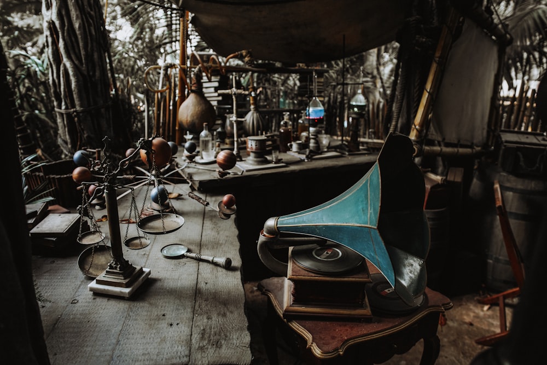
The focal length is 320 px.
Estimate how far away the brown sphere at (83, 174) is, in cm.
150.3
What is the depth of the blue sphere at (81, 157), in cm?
152.2
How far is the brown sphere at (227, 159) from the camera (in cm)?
239.5
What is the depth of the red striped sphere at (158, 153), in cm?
150.5
